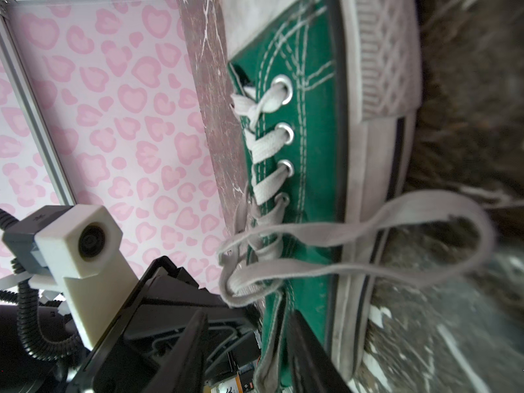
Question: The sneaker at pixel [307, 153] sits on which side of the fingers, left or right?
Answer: right

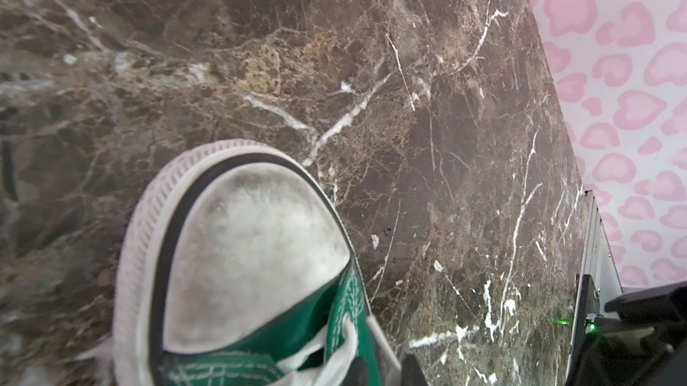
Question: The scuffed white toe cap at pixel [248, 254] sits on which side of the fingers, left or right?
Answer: left

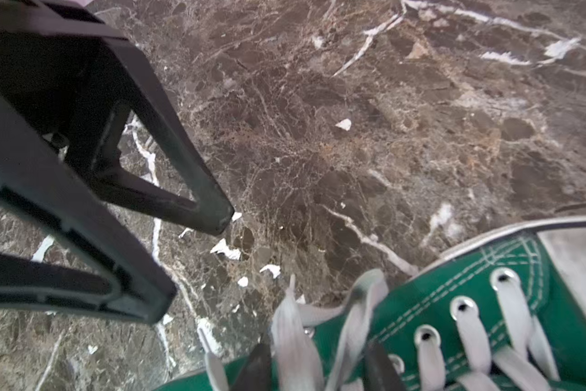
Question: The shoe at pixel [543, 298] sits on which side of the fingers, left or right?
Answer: right

